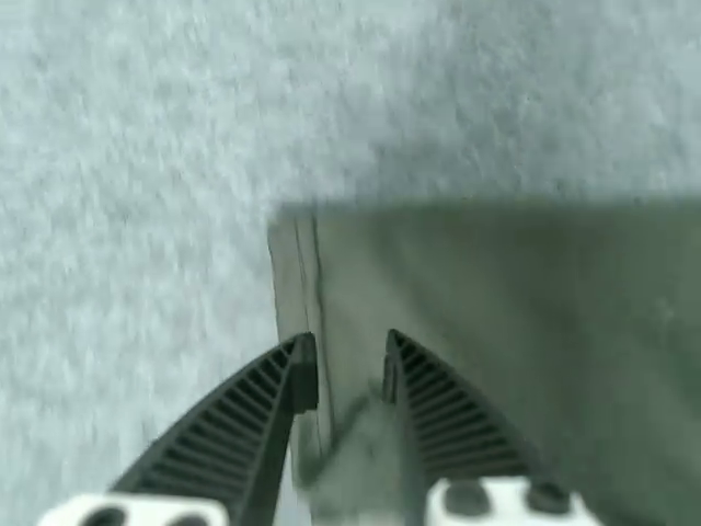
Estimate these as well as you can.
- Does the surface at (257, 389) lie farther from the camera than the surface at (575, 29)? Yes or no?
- no
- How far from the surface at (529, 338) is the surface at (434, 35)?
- roughly 126 millimetres
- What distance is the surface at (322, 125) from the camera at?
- roughly 200 millimetres
